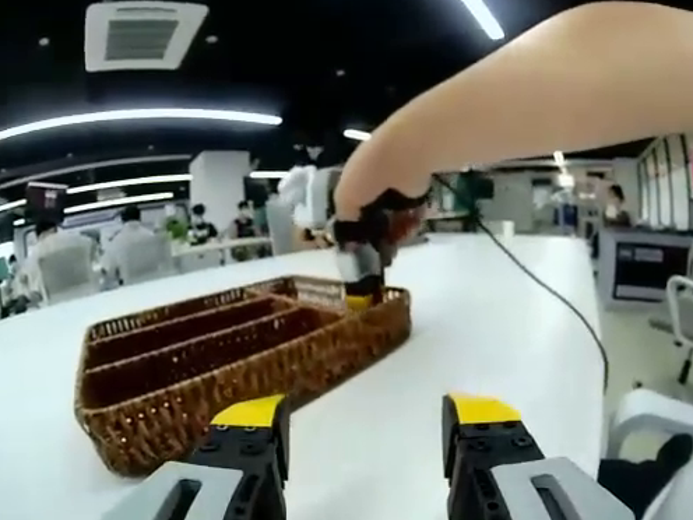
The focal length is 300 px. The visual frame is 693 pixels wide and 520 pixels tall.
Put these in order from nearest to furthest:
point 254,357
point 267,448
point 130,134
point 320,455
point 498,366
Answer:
point 267,448 < point 320,455 < point 254,357 < point 498,366 < point 130,134

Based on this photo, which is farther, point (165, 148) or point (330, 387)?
point (165, 148)

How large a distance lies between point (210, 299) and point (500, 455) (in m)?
0.41

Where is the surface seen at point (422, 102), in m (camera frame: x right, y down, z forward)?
(0.058, -0.122, 0.201)

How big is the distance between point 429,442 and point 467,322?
0.731 feet

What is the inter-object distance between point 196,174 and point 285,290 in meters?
4.41

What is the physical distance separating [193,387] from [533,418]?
226 mm

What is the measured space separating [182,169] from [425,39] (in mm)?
3967

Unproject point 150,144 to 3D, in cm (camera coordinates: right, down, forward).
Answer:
(-289.5, -173.5, 342.7)

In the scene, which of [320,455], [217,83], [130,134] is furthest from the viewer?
[130,134]

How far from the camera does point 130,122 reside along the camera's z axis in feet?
8.83

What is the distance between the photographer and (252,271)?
0.89 metres

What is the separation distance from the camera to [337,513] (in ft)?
0.34

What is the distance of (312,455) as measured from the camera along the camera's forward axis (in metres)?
0.15

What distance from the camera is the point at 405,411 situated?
0.623ft

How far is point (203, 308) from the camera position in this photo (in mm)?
387

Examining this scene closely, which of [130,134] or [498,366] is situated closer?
[498,366]

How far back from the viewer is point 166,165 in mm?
3979

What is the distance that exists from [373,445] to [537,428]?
0.11 metres

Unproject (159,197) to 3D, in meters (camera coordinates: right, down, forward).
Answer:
(-3.041, -1.046, 4.068)

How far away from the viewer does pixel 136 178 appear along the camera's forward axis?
3705 millimetres

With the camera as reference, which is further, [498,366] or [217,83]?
[217,83]

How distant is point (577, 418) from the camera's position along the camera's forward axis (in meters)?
0.13
